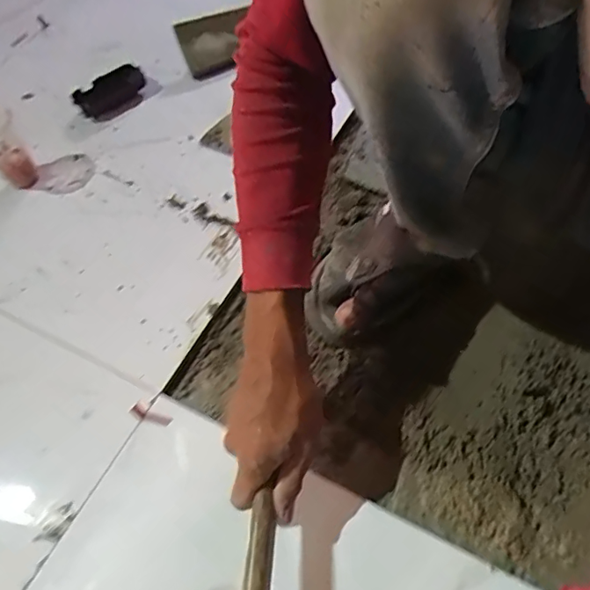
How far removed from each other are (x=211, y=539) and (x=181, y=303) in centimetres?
24.7

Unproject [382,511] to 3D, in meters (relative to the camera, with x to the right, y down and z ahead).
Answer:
(0.076, 0.189, 0.434)

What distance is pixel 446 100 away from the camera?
0.266 metres

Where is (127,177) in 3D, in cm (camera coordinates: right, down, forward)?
(-22.4, -15.8, 68.7)

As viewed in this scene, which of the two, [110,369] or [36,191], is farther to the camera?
[36,191]

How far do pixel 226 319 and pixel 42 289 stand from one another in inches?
9.27

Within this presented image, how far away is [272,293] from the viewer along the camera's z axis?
1.281 ft

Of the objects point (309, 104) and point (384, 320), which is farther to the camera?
point (384, 320)

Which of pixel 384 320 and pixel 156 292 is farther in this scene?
pixel 156 292

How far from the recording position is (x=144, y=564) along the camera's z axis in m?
0.431

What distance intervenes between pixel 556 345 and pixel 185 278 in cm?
40.3

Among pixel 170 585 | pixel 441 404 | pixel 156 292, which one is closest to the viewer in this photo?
pixel 170 585

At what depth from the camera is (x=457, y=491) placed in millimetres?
433

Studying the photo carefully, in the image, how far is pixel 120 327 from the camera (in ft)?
1.820

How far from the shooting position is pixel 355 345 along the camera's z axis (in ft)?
1.686

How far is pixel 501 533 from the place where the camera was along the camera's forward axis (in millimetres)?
416

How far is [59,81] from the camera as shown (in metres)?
0.856

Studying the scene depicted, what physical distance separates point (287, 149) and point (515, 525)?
35.9cm

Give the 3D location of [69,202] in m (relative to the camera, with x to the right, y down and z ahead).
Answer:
(-0.297, -0.121, 0.675)

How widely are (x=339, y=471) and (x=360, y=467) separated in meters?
0.020

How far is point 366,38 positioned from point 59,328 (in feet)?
1.574

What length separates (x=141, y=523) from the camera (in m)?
0.448

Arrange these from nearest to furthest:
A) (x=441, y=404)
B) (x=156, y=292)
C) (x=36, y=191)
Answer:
(x=441, y=404)
(x=156, y=292)
(x=36, y=191)
